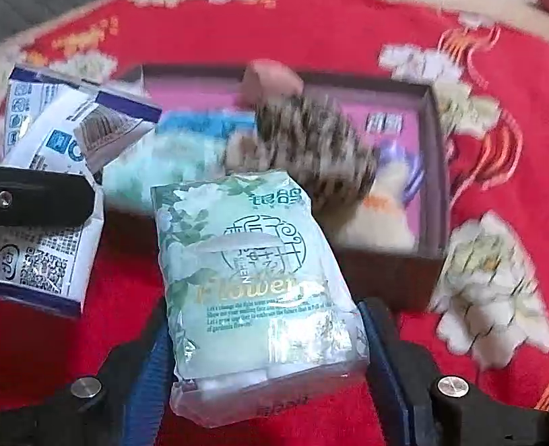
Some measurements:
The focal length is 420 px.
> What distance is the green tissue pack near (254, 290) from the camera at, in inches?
Around 4.2 inches
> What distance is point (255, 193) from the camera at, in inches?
Around 5.1 inches
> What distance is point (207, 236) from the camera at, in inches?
Around 4.6 inches
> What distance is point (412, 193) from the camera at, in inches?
Around 9.3 inches
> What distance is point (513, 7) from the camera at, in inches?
Around 30.0 inches
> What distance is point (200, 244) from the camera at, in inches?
Around 4.6 inches
